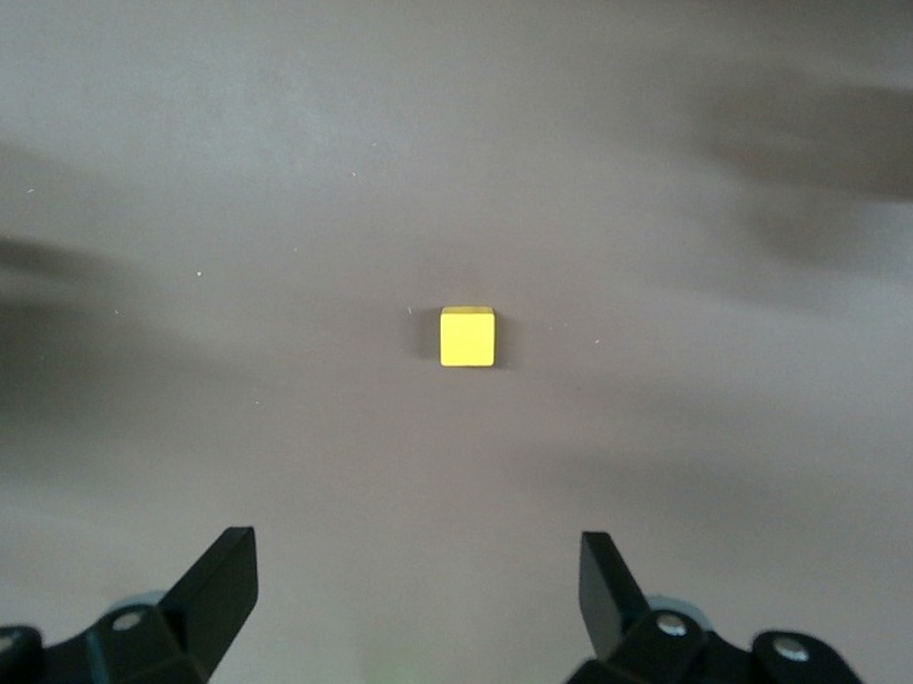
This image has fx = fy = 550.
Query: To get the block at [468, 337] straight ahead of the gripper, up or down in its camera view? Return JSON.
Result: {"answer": "up"}
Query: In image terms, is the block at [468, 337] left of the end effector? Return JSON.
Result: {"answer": false}
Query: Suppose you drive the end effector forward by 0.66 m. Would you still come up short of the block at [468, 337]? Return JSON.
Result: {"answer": false}
